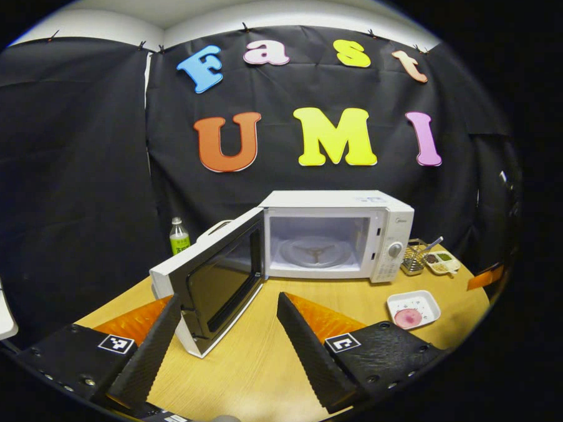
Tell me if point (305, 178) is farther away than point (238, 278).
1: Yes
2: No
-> 1
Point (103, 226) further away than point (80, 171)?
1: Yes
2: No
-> 1
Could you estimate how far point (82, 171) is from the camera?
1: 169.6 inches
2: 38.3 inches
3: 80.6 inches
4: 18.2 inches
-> 4
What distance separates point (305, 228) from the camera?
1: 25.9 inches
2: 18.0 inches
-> 1
